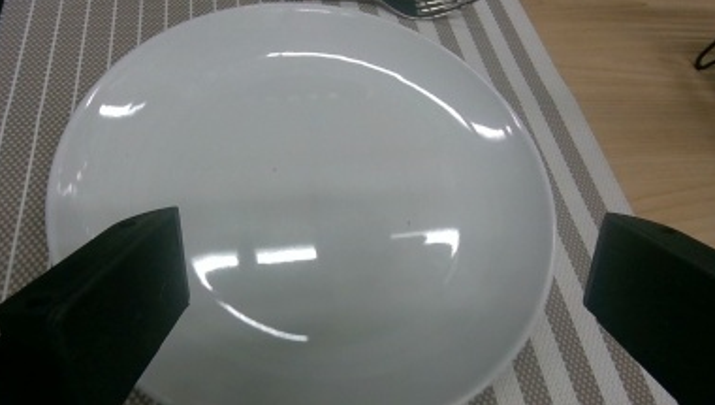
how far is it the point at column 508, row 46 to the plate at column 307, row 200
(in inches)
around 6.8 in
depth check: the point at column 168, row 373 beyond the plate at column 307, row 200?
no
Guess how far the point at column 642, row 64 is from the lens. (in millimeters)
around 275 mm
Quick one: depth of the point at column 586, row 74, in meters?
around 0.259 m
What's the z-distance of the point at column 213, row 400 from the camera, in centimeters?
around 12.1 cm
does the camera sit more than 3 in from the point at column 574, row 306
yes
